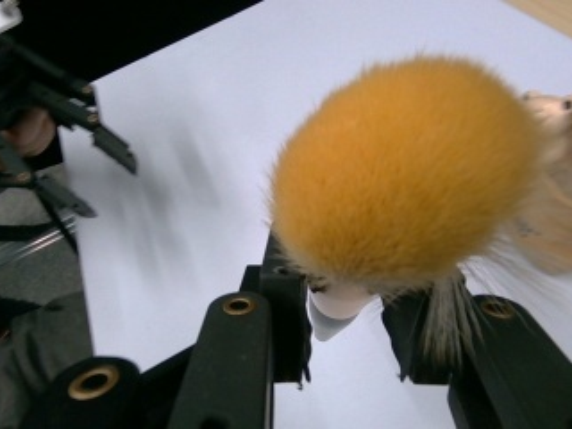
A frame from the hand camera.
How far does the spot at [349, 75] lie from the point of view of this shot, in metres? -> 0.393 metres.
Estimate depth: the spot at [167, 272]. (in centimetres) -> 32.8 centimetres.
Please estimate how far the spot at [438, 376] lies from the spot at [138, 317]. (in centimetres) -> 28.6 centimetres.
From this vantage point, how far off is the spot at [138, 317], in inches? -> 12.3 inches.
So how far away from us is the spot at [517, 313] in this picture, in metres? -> 0.068 metres.
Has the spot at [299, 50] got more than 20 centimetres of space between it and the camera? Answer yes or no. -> Yes.
